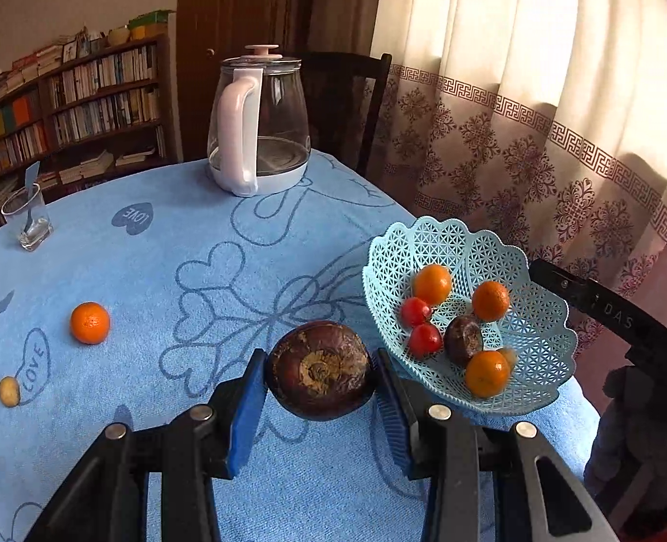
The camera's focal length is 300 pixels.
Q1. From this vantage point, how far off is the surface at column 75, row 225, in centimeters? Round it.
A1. 30 centimeters

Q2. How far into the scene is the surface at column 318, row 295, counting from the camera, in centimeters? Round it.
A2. 27 centimeters

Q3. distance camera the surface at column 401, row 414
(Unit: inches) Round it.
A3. 3 inches

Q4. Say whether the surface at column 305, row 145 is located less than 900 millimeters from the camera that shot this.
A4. Yes

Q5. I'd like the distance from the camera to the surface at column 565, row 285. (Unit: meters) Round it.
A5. 0.16 meters

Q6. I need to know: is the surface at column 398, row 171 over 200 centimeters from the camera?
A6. No

